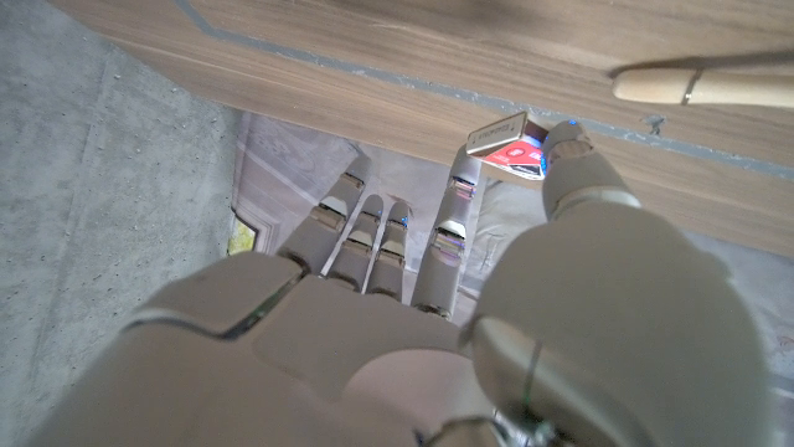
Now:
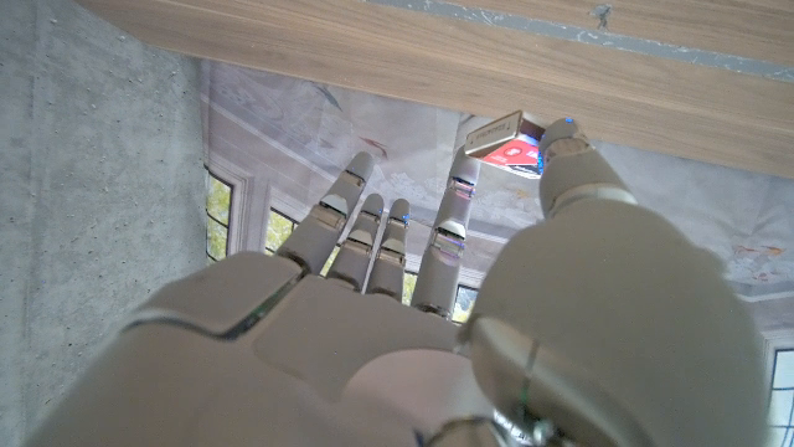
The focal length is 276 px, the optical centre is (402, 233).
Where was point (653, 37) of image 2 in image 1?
[705, 145]
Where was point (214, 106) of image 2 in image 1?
[249, 153]
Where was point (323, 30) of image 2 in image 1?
[367, 103]
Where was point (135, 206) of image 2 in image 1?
[160, 244]
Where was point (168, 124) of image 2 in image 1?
[202, 166]
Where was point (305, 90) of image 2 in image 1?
[338, 145]
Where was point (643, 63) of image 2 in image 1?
[690, 163]
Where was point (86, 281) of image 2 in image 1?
[100, 318]
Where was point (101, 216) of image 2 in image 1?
[126, 254]
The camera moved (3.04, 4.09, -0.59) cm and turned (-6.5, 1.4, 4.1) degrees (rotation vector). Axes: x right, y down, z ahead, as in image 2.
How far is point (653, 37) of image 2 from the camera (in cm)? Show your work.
Same point in image 1: (705, 145)
Lens distortion: small, but non-square pixels can throw off triangulation
Estimated depth ≈ 23.5 cm
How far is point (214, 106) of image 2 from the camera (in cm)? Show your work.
Same point in image 1: (249, 153)
Lens distortion: small, but non-square pixels can throw off triangulation
Estimated depth ≈ 52.9 cm
